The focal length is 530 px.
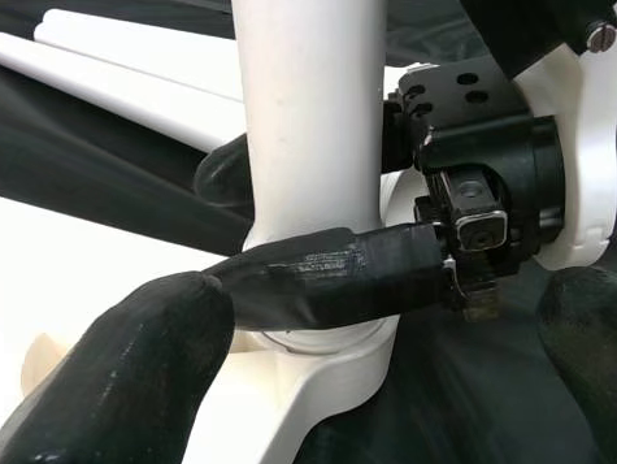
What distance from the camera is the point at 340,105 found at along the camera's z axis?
13.8 centimetres

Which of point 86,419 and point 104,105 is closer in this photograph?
point 86,419

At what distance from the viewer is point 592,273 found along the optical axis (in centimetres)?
8.5

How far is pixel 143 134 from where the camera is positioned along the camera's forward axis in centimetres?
37.5

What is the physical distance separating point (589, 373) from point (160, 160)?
310 millimetres

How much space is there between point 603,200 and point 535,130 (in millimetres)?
24

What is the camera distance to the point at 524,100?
5.16 inches

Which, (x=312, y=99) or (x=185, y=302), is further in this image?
(x=312, y=99)

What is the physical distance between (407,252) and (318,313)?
2.6 cm

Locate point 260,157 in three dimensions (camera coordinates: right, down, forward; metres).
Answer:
(-0.013, -0.021, 0.151)

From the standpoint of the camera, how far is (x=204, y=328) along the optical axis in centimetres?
8.5

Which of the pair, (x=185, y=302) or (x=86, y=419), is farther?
(x=185, y=302)

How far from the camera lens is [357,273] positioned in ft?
0.415

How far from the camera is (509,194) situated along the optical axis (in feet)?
0.429

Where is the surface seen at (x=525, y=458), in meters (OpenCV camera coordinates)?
(0.078, 0.081, 0.180)

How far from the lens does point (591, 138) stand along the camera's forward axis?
122 millimetres

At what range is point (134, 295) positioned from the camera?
0.270 feet

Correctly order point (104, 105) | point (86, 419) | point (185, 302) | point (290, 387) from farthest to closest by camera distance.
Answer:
1. point (104, 105)
2. point (290, 387)
3. point (185, 302)
4. point (86, 419)

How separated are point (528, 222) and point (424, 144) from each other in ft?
0.111

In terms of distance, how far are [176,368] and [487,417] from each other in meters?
0.156

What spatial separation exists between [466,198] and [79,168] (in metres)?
0.290

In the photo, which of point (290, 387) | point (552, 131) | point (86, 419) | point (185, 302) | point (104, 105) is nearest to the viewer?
point (86, 419)

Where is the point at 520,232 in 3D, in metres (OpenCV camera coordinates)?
(0.055, 0.000, 0.134)
